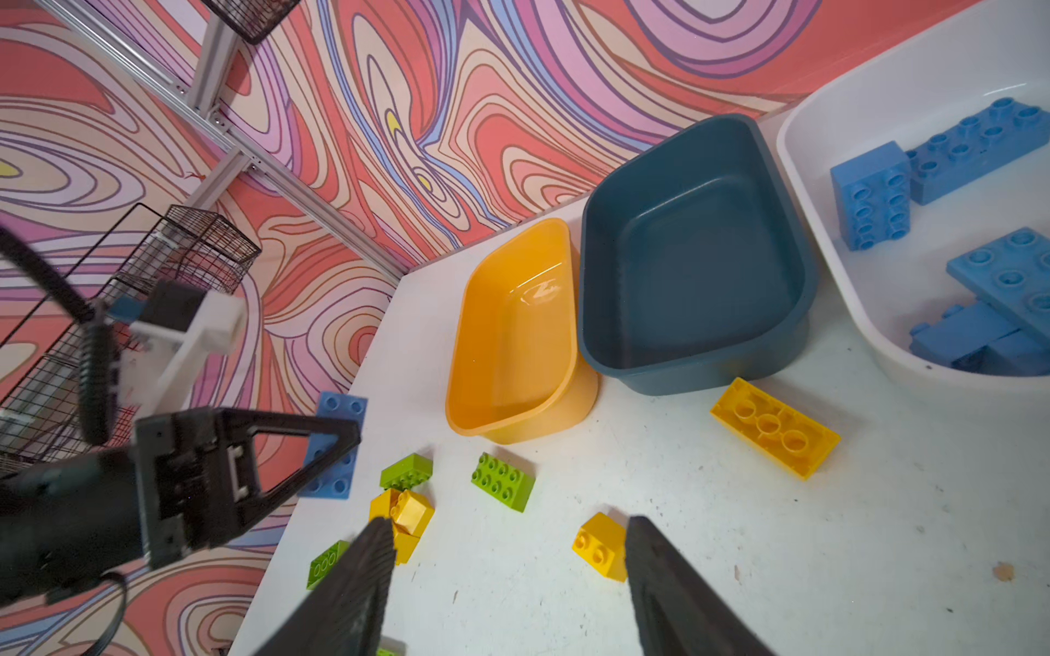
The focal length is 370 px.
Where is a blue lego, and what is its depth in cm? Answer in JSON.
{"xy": [869, 181], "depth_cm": 22.9}
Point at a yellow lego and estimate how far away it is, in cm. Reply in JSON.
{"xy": [771, 427], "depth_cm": 23.3}
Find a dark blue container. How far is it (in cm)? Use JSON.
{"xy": [698, 269], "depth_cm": 34.9}
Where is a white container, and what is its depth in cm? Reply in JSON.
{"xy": [851, 107], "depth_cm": 28.4}
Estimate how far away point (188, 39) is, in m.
0.57
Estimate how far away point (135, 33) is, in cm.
58.9
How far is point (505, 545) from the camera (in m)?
0.34
